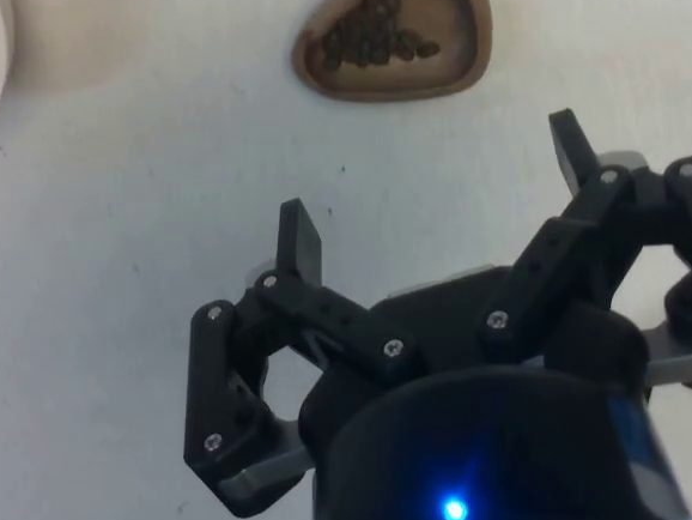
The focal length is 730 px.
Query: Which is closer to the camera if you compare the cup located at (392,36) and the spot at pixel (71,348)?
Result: the cup located at (392,36)
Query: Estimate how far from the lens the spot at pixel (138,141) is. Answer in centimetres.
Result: 40 cm
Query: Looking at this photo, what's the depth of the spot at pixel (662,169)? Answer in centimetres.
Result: 42 cm
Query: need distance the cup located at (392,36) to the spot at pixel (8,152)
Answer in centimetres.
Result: 22 cm
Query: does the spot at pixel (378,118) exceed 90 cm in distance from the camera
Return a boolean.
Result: false
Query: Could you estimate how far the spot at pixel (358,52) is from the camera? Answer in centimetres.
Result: 37 cm
